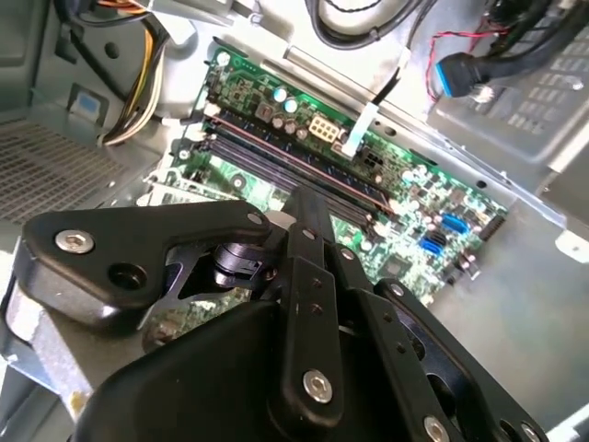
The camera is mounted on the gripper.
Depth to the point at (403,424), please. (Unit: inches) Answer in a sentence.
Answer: The picture puts the point at (403,424) at a depth of 2.5 inches.
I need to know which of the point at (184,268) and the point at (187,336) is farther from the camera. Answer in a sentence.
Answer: Of the two, the point at (184,268) and the point at (187,336), the farther is the point at (184,268).
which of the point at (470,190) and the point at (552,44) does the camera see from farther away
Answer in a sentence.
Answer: Of the two, the point at (470,190) and the point at (552,44), the farther is the point at (470,190).
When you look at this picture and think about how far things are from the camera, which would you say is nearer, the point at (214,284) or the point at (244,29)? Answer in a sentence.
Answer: Measured from the camera, the closer of the point at (214,284) and the point at (244,29) is the point at (214,284).
